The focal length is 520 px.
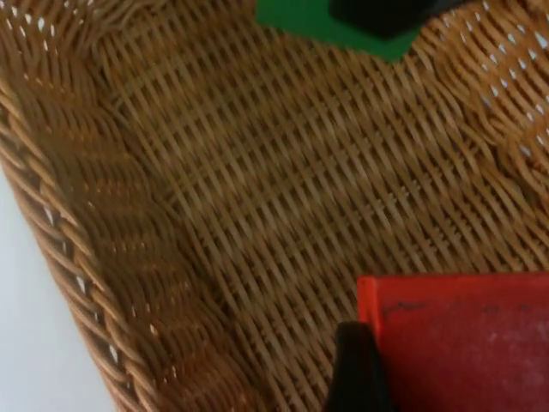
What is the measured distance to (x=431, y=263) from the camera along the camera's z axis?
0.209 meters

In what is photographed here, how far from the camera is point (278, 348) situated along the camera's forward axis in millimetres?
206

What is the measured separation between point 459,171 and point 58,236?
0.154 meters

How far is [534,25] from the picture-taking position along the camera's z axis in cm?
18.4

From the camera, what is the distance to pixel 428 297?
101mm

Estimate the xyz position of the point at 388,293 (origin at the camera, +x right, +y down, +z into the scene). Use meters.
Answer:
(0.022, 0.015, 0.103)

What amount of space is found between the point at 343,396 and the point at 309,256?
0.437ft

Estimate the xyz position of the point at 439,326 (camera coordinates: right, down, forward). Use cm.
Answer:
(3.0, 2.1, 9.9)

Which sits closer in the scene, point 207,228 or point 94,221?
point 94,221

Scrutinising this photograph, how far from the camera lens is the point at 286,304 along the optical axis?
21.0 centimetres

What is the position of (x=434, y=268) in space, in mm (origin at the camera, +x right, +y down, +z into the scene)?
(62, 21, 209)

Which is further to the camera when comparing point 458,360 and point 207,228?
point 207,228

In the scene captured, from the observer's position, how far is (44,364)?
0.220 m

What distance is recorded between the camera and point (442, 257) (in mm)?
211

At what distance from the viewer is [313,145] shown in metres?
0.224

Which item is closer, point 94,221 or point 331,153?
point 94,221

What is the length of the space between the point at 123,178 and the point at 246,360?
8.7 centimetres

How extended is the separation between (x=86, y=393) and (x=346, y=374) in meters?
0.161

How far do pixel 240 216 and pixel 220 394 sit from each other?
0.232 feet

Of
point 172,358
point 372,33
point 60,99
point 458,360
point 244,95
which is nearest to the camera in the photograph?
point 458,360

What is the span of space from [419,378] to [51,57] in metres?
0.192

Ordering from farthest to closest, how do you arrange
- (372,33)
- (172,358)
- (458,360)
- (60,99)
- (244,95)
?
(244,95), (60,99), (172,358), (372,33), (458,360)

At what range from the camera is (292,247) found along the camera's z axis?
214mm
